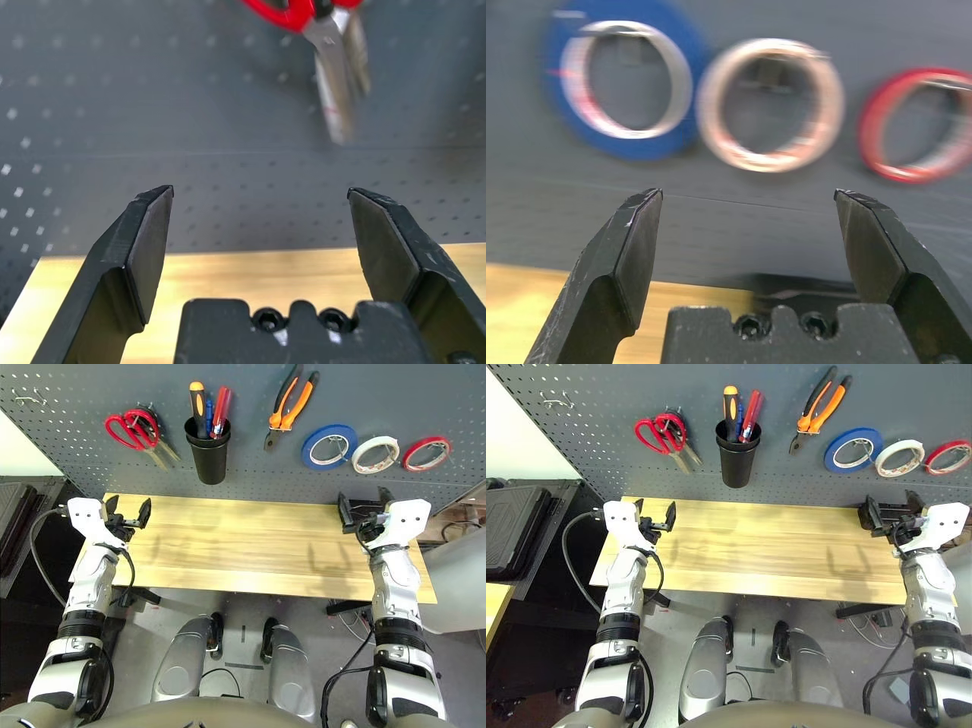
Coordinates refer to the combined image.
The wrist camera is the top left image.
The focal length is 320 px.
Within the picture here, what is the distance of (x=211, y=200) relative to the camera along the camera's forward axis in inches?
11.09

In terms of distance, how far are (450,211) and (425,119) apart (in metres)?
0.118

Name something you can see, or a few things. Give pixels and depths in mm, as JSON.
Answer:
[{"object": "scissor blades", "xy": [336, 77], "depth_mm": 204}]

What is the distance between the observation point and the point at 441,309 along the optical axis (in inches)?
3.07

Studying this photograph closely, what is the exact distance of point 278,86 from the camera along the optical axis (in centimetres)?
22.3

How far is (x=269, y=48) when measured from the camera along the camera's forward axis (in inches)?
8.14

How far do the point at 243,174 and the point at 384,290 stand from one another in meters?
0.180

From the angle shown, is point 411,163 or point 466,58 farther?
point 411,163

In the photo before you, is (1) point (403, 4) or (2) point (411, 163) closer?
(1) point (403, 4)

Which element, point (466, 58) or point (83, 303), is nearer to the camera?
point (83, 303)

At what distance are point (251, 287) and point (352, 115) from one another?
17.9 centimetres

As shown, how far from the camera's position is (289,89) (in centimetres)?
22.4

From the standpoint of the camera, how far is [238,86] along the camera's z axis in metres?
0.221

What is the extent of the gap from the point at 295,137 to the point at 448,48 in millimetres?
120

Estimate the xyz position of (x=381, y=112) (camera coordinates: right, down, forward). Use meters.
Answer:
(0.107, -0.054, 0.241)

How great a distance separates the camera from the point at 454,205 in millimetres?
307

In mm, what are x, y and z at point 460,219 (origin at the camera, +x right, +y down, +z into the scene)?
(222, 38, 319)

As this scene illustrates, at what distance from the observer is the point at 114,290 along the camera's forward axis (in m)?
0.079
